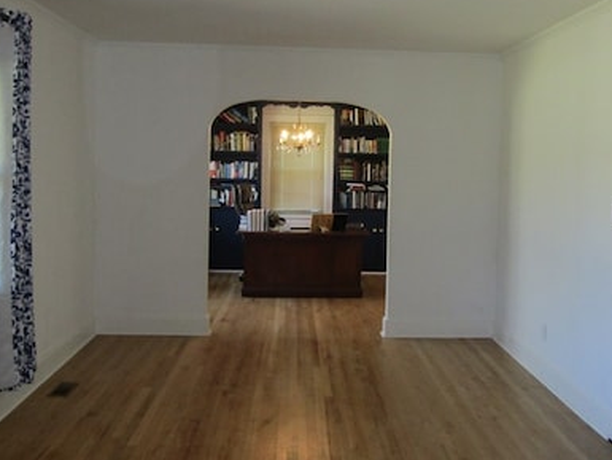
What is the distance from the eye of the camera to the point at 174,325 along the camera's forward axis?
209 inches

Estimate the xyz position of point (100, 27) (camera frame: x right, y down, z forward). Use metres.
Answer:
(-1.54, -1.52, 4.46)

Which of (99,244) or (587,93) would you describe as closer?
(587,93)

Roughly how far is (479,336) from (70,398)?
3.32 m

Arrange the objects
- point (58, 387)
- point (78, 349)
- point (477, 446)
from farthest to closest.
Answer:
1. point (78, 349)
2. point (58, 387)
3. point (477, 446)

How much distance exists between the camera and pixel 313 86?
5087 mm

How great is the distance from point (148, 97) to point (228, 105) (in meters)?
0.67

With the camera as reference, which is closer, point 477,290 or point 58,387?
point 58,387

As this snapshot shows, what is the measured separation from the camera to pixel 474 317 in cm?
536

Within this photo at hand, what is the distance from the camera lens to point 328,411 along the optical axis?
3754 millimetres

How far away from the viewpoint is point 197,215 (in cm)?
521

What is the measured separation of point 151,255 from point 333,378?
77.2 inches

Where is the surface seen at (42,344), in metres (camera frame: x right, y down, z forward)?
(-1.81, 0.77, 4.28)

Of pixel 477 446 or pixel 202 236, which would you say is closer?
pixel 477 446

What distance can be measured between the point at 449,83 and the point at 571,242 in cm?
193

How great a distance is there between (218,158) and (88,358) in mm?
4402

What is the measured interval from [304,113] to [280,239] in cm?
252

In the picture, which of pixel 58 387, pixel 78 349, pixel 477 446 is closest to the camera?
pixel 477 446

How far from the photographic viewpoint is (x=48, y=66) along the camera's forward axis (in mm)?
4145

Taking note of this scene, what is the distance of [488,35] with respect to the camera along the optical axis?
14.3 feet

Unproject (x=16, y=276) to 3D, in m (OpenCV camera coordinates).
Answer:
(-1.64, 0.25, 3.52)

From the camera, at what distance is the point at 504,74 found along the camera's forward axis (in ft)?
16.6

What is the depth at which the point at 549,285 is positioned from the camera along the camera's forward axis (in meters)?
4.21
